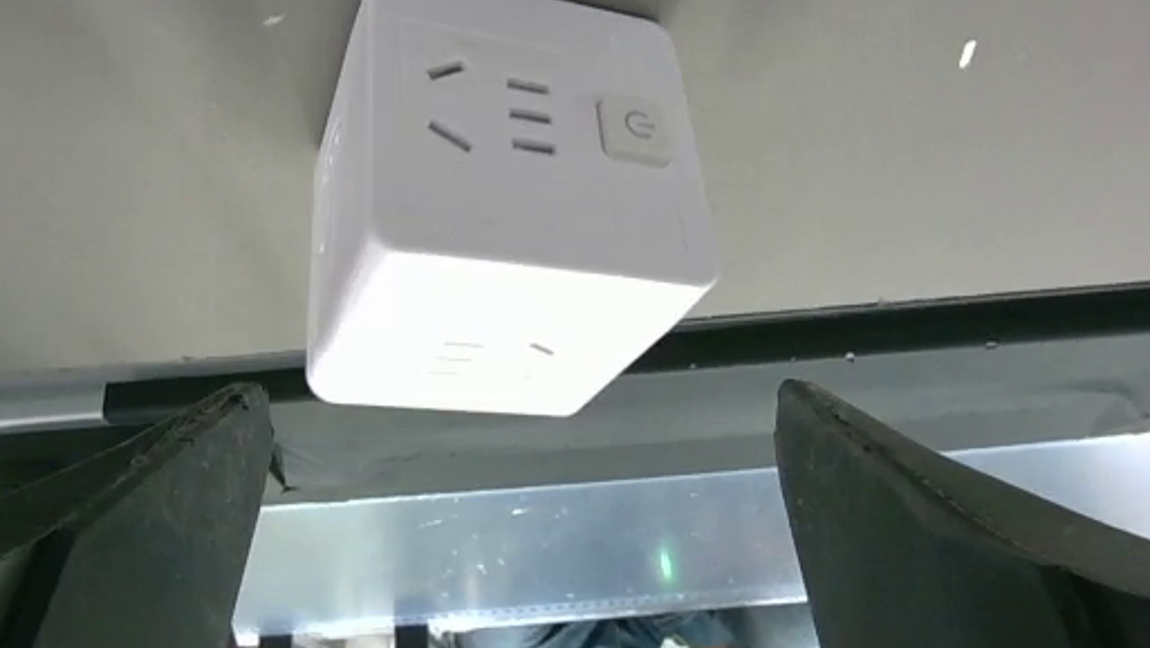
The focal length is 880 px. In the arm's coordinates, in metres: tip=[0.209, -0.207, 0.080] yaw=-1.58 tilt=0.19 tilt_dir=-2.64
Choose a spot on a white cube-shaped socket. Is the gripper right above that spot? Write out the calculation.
White cube-shaped socket: at (503, 229)
Where the gripper would land: (513, 344)
Error right in the image ≈ -0.001 m
Error up in the image ≈ 0.029 m
Image right, in the arm's axes = (cos(yaw), sin(yaw)) = (cos(-1.58), sin(-1.58)) = (-0.009, -1.000)
Image up, in the arm's axes = (-sin(yaw), cos(yaw)) = (1.000, -0.009)
Move = error right × image right + error up × image up = -0.001 × (-0.009, -1.000) + 0.029 × (1.000, -0.009) = (0.029, 0.001) m
Target = tip + move = (0.209, -0.207) + (0.029, 0.001) = (0.238, -0.206) m
Length of the move = √(0.029² + 0.001²) = 0.029 m
Lined up (within 0.02 m)? 0.029 ≥ 0.02, so no
